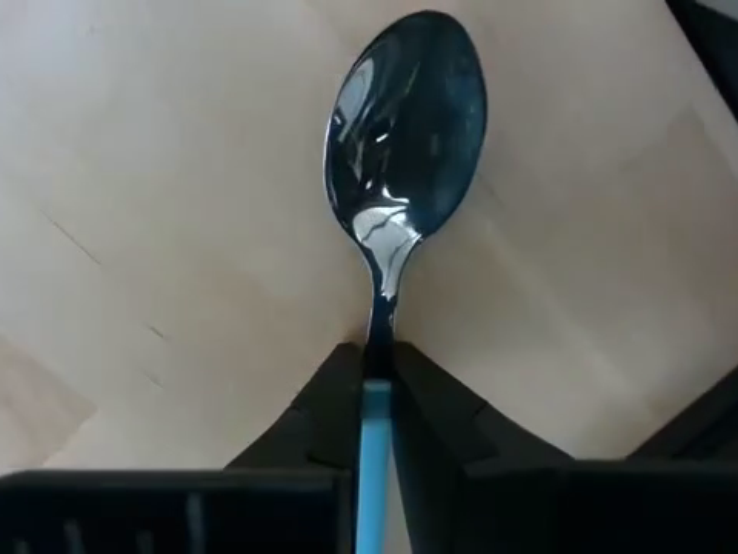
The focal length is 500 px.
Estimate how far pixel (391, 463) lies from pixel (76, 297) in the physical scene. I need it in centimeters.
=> My estimate is 7.3 centimetres.
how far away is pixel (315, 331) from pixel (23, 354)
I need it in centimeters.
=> ~5.8 centimetres
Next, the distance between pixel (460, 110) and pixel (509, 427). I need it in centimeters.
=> approx 5.3 centimetres
